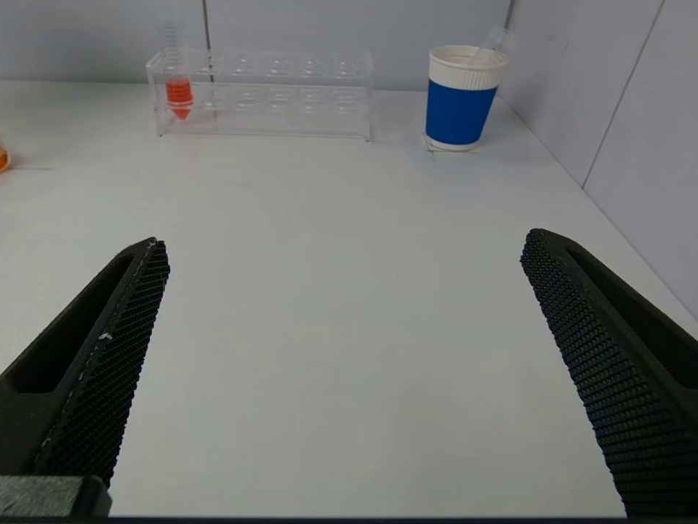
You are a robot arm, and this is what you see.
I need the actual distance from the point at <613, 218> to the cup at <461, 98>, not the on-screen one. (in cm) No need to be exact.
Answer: 18 centimeters
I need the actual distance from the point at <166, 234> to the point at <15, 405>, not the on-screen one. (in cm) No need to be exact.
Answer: 31 centimeters
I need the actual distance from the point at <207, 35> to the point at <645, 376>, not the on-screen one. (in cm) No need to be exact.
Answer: 68 centimeters
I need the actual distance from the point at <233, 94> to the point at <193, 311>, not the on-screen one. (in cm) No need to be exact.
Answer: 39 centimeters
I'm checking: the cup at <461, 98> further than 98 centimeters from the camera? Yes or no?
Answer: No
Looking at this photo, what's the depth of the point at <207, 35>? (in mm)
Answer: 626 millimeters
